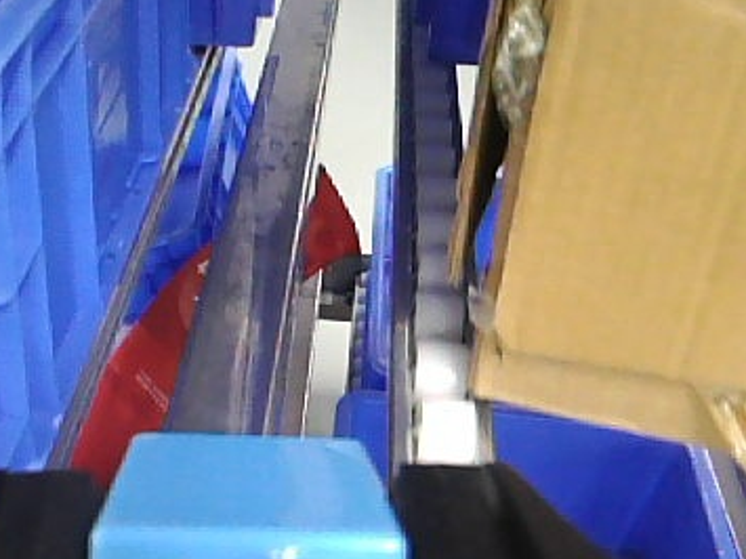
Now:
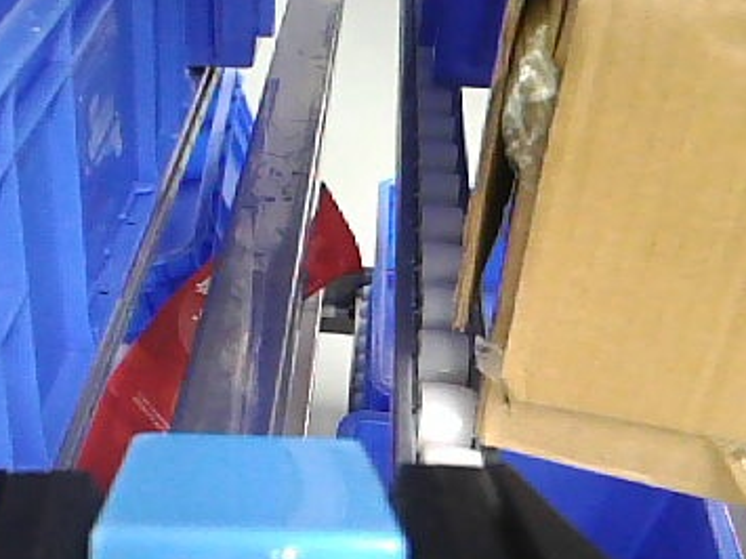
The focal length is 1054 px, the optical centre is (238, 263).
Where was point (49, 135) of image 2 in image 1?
[61, 97]
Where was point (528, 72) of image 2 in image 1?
[517, 28]
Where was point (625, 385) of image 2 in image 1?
[610, 332]
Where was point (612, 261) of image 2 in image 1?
[598, 211]
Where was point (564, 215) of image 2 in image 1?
[552, 166]
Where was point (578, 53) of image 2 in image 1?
[564, 7]
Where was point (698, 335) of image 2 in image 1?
[680, 281]
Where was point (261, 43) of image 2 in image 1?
[261, 22]
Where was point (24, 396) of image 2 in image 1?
[38, 343]
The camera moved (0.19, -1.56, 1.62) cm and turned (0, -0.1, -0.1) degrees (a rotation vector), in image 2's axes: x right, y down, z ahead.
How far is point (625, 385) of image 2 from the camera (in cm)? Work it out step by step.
Same point in image 1: (610, 332)
Lens distortion: small
Without the rotation = (610, 332) rotated by (0, 0.1, 0.1) degrees = (612, 333)
Disparity in y = 333 - 385 = -52 px
Pixels from centre = 333 - 263 = 70 px
Depth = (focal length · move down - pixels from centre · move ahead) / disparity = (1054 · (-1.56) - 70 · 1.62) / (-52) = (-1644.24 - 113.4) / (-52) = -1757.64 / (-52) = 33.8 cm
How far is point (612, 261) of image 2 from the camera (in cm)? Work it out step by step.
Same point in image 1: (598, 211)
Lens distortion: small
Without the rotation = (598, 211) rotated by (0, 0.1, 0.1) degrees = (600, 212)
Disparity in y = 212 - 261 = -49 px
Pixels from centre = 212 - 263 = -51 px
Depth = (focal length · move down - pixels from centre · move ahead) / disparity = (1054 · (-1.56) - (-51) · 1.62) / (-49) = (-1644.24 - (-82.62)) / (-49) = -1561.62 / (-49) = 31.9 cm
